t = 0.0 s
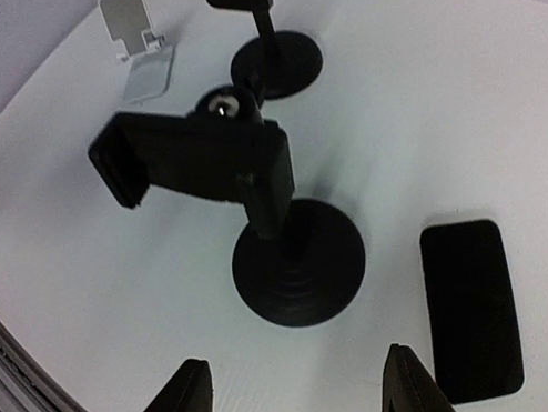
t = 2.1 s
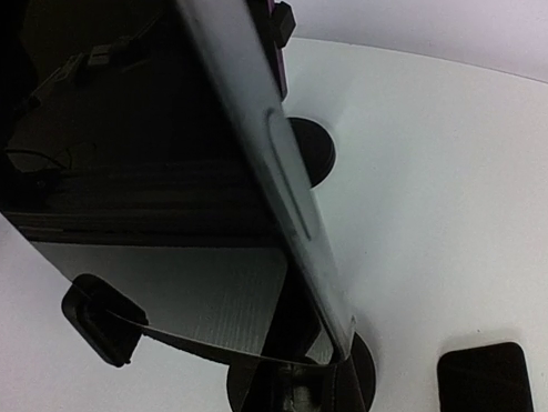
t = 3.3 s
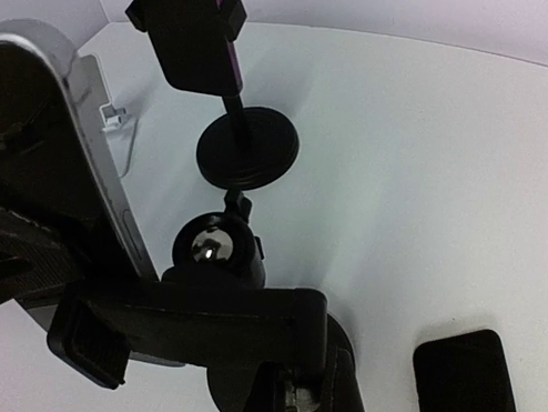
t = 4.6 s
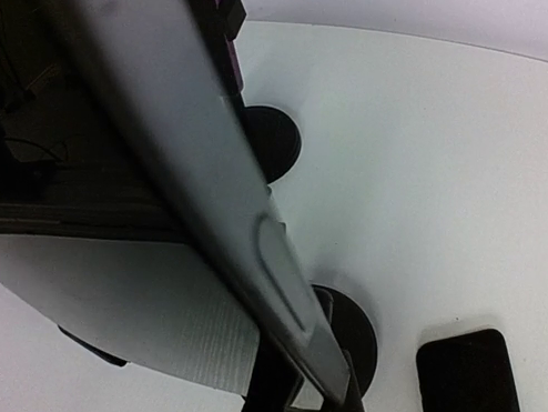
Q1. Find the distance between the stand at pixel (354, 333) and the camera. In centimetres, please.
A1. approx. 27.2 centimetres

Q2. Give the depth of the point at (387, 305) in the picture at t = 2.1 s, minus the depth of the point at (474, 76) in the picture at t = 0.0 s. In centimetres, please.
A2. -7.6 centimetres

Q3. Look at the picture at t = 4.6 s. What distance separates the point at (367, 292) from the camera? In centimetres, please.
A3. approx. 29.8 centimetres

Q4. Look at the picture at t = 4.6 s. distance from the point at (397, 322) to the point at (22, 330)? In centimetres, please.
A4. approx. 36.8 centimetres

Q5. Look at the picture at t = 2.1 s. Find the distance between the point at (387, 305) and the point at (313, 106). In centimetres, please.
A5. approx. 28.1 centimetres

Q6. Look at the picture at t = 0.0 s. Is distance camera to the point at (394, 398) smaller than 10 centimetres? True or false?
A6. true

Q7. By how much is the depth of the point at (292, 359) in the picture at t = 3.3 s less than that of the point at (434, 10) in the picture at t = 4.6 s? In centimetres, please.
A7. 38.5 centimetres

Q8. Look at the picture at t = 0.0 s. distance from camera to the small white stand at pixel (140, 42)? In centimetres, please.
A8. approx. 45.4 centimetres

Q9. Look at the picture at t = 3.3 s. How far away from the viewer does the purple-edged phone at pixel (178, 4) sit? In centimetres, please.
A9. approx. 22.7 centimetres

